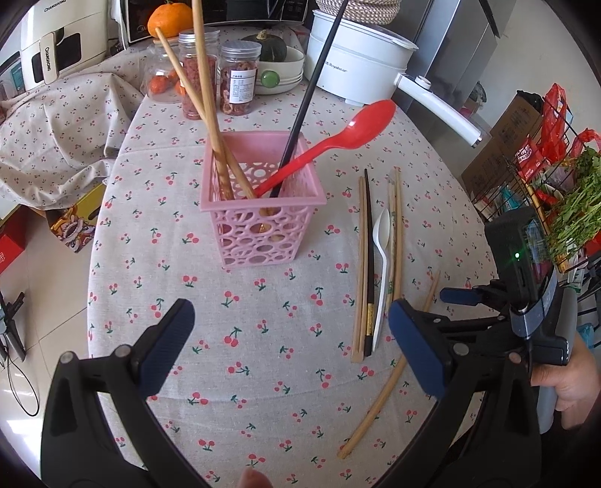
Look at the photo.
Can you tell me whether the spot at pixel (445, 157) or the red spoon at (334, 139) is closer to the camera? -> In the comparison between the spot at pixel (445, 157) and the red spoon at (334, 139), the closer to the camera is the red spoon at (334, 139).
Can you tell me whether the spot at pixel (282, 375) or the spot at pixel (390, 285) is closer to the camera? -> In the comparison between the spot at pixel (282, 375) and the spot at pixel (390, 285), the closer to the camera is the spot at pixel (282, 375).
Can you tell me whether the spot at pixel (482, 199) or the spot at pixel (475, 225) is closer to the camera? -> In the comparison between the spot at pixel (482, 199) and the spot at pixel (475, 225), the closer to the camera is the spot at pixel (475, 225).
